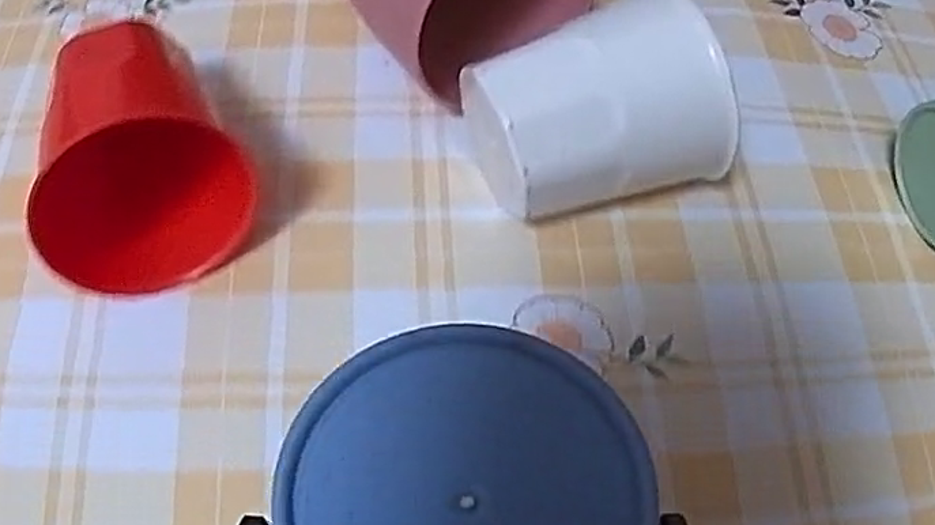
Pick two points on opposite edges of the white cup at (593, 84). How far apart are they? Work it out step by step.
Real span ≈ 5.4 cm
Edge pixels: (579, 19), (619, 197)
Apparent span = √((619 - 579)² + (197 - 19)²) = 182 px
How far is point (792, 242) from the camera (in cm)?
26.9
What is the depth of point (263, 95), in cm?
28.4
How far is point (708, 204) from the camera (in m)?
0.274
